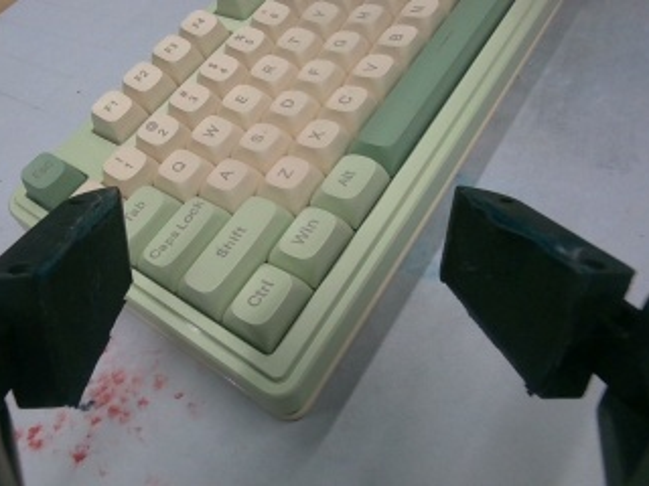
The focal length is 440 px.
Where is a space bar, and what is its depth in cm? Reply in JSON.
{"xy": [390, 134], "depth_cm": 14.5}
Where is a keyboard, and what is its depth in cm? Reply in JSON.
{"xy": [276, 140], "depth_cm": 15.5}
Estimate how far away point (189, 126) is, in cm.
17.1
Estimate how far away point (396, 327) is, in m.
0.138
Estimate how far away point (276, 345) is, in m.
0.124
